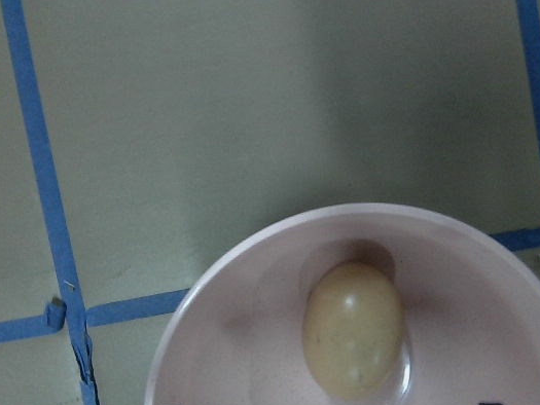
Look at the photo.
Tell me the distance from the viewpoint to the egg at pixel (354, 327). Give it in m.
approximately 0.191 m

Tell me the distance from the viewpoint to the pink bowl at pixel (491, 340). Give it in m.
approximately 0.189 m

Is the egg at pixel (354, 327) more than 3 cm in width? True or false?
true

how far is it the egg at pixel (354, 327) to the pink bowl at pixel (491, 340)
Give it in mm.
approximately 54 mm

